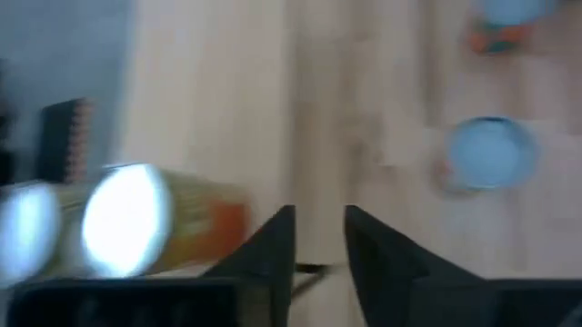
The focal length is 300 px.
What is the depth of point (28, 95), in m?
1.998
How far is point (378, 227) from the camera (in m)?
0.084
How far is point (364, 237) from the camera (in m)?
0.081
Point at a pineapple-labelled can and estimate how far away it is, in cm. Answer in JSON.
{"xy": [166, 217], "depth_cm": 15.6}
